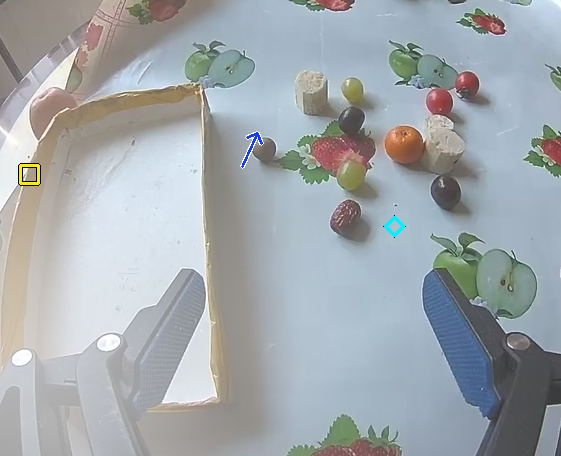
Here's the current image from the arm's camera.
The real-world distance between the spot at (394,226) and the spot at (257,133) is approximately 16.1 cm.
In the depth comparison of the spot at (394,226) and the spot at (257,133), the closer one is the spot at (394,226).
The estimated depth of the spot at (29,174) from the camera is 26.5 cm.
